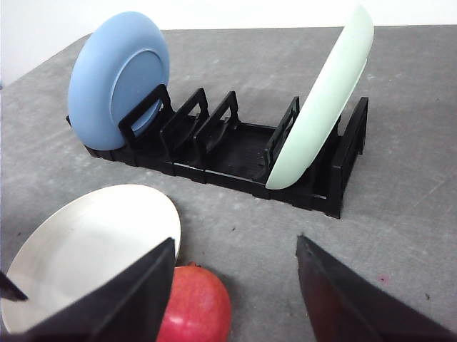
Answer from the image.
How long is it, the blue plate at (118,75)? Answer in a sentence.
Lengthwise, the blue plate at (118,75) comes in at around 17.5cm.
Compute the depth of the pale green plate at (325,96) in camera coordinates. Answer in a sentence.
The distance from the camera to the pale green plate at (325,96) comes out to 24.4cm.
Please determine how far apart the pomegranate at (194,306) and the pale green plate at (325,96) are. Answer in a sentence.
The straight-line distance between the pomegranate and the pale green plate at (325,96) is 18.7cm.
